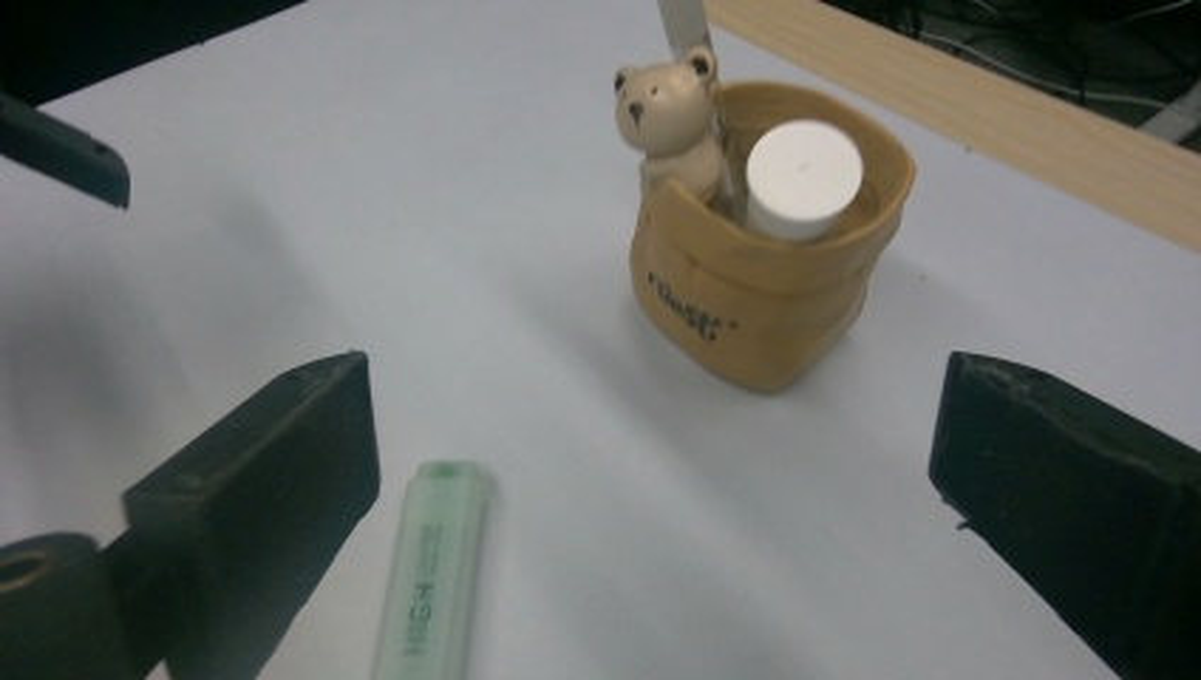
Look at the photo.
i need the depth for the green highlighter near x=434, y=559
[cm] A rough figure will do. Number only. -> 18
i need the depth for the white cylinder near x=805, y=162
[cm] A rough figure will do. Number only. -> 15
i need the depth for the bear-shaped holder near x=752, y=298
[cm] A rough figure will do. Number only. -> 18
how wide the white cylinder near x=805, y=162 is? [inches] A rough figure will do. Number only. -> 1
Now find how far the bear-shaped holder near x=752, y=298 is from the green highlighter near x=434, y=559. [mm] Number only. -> 121
